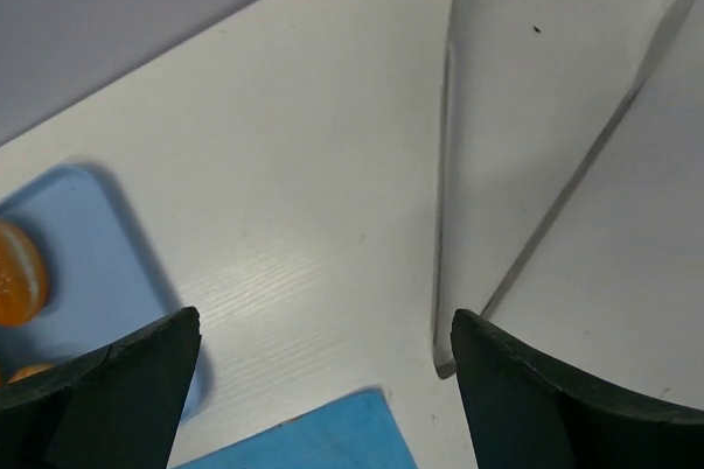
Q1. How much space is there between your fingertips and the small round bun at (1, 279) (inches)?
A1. 11.8 inches

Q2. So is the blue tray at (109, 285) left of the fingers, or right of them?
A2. Left

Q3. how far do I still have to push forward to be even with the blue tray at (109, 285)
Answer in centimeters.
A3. 13.3 centimeters

